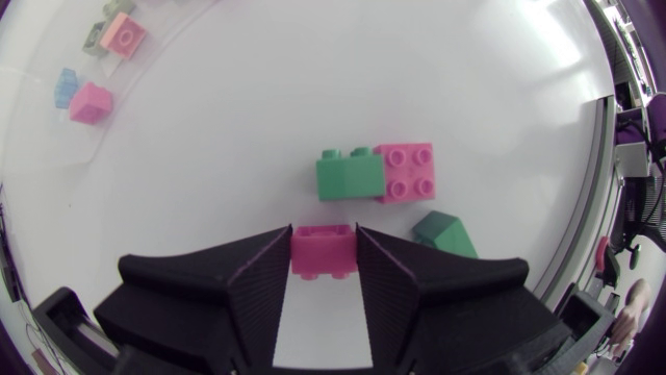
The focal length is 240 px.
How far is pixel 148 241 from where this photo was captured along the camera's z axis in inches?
5.31

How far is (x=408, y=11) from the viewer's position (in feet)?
0.463

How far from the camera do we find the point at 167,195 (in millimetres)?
136

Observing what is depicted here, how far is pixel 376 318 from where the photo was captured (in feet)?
0.228

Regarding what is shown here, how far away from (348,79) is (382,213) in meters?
0.085

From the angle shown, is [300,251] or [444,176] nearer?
[300,251]

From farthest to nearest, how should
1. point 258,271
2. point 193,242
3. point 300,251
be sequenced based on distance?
point 193,242, point 300,251, point 258,271

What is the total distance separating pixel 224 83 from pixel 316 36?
69 mm

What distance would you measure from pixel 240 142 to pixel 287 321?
122 mm

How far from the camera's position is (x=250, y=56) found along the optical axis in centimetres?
13.9

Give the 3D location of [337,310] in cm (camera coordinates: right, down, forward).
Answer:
(1.0, 9.3, 13.6)

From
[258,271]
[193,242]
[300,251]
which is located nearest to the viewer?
[258,271]

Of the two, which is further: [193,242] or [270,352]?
[193,242]

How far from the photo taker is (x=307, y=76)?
0.456 ft

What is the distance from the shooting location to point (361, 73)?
0.139 metres

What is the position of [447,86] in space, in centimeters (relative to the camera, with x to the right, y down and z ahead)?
(8.6, -5.7, 14.0)

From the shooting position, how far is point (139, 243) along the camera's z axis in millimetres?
135

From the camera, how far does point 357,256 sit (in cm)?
10.2

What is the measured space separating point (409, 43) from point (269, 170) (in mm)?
128

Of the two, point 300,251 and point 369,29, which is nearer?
point 300,251

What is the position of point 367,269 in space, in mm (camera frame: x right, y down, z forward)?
(17, 38, 84)

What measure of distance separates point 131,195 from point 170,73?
3.79 inches

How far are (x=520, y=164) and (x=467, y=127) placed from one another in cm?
6.3
